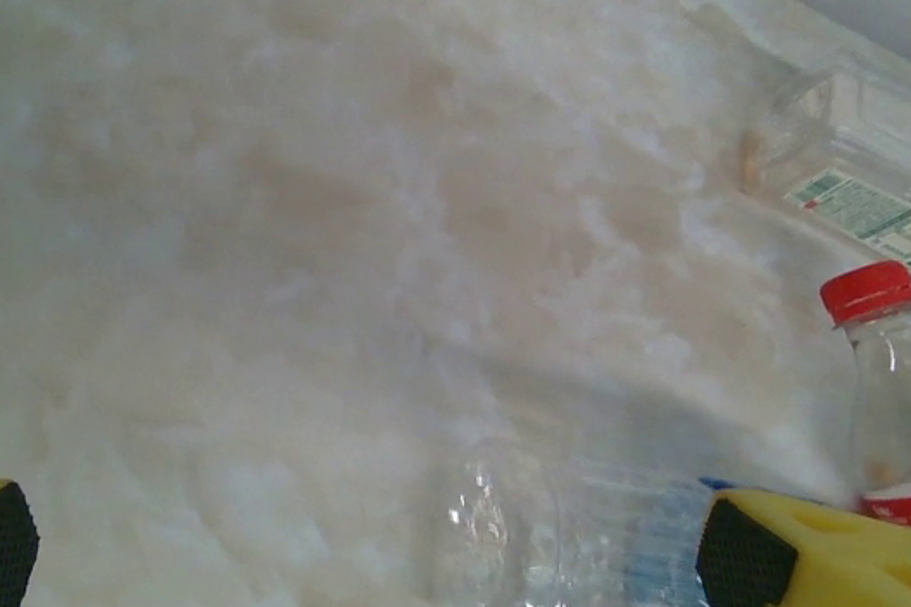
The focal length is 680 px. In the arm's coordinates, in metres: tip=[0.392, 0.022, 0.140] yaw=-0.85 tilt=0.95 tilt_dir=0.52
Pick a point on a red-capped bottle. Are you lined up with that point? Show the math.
Red-capped bottle: at (870, 297)
Going straight down, the gripper lands at: (248, 568)
Offset right in the image ≈ 0.221 m
Offset up in the image ≈ 0.097 m
Image right, in the arm's axes = (cos(yaw), sin(yaw)) = (cos(-0.85), sin(-0.85)) = (0.660, -0.751)
Image up, in the arm's axes = (-sin(yaw), cos(yaw)) = (0.751, 0.660)
Move = offset right · image right + offset up · image up = 0.221 · (0.660, -0.751) + 0.097 · (0.751, 0.660) = (0.219, -0.102) m
Target = tip + move = (0.392, 0.022) + (0.219, -0.102) = (0.611, -0.080) m
Length of the move = √(0.219² + (-0.102)²) = 0.242 m
Lined up (within 0.02 m)? 0.242 ≥ 0.02, so no
